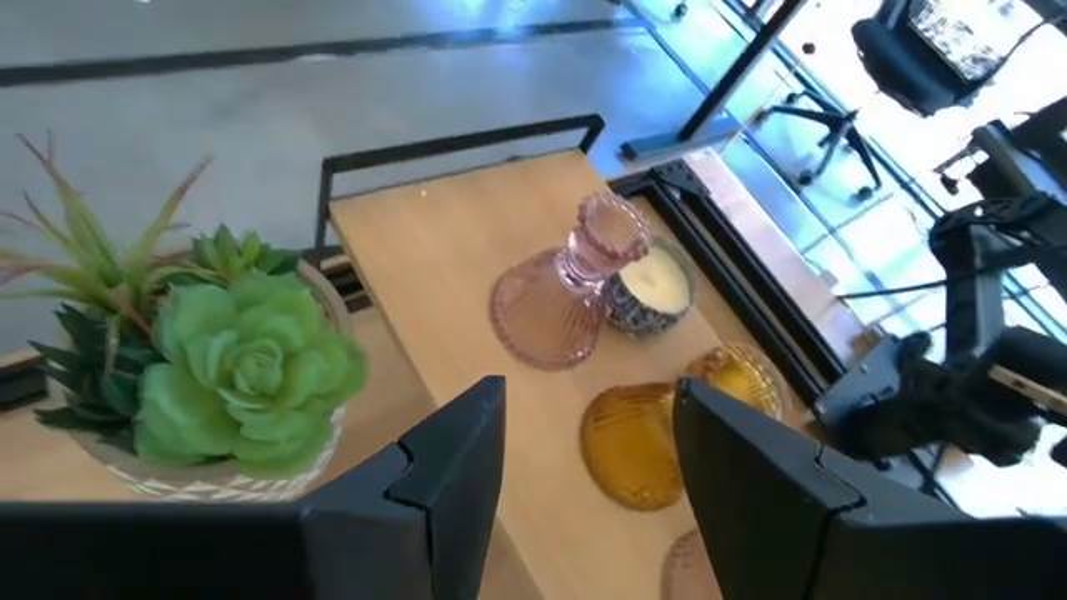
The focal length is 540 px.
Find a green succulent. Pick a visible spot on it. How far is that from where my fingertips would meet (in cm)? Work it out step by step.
Where the fingertips would meet: pixel (588, 399), depth: about 11.0 cm
Green succulent: pixel (257, 375), depth: about 24.3 cm
Forward = object depth - fingertip depth = 24.3 - 11.0 = 13.3 cm
Right of the fingertips: about -13.8 cm
Down from the fingertips: about 1.3 cm
Distance = sqrt(forward^2 + right^2 + down^2) = sqrt(13.3^2 + (-13.8)^2 + 1.3^2) = 19.2 cm
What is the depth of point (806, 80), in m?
2.740
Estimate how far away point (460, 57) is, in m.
2.085
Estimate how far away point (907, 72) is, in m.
2.298
